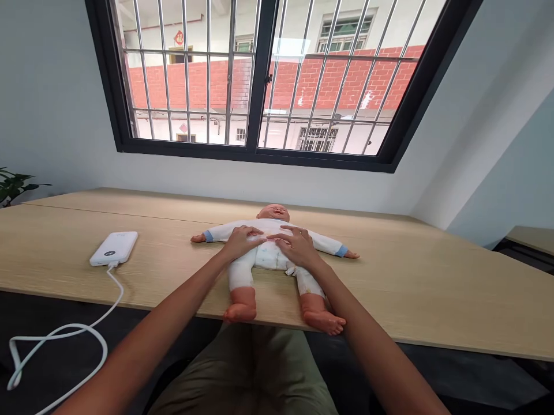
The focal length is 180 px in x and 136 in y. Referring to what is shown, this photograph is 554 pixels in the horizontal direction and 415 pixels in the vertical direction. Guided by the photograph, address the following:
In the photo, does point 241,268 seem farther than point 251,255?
No

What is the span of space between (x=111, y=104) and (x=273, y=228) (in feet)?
3.530

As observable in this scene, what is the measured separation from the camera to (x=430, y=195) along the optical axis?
1023mm

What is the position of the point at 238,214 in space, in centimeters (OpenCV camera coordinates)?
(-17.3, 3.9, 78.8)

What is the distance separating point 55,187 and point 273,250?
5.673 ft

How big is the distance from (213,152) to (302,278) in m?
0.791

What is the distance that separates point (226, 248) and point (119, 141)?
1006 mm

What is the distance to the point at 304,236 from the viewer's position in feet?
1.493

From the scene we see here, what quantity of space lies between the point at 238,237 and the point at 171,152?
0.777m

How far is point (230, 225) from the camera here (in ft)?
1.765

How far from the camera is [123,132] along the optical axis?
2.667ft

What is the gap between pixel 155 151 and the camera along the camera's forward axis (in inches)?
33.50

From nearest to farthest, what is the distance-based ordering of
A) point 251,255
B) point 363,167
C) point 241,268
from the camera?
point 241,268, point 251,255, point 363,167

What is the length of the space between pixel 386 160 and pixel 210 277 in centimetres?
106.5

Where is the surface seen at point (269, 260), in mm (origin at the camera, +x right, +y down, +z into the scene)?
(-19, 158, 417)

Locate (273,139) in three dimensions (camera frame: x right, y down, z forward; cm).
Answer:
(-11.2, -216.6, 439.3)

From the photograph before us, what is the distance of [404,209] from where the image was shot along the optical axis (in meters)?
1.091

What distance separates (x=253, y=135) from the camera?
0.879 meters

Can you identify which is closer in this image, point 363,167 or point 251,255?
point 251,255

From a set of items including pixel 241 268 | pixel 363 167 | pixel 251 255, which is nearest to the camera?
pixel 241 268

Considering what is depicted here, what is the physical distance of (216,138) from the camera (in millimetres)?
3857

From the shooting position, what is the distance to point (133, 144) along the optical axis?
32.77 inches
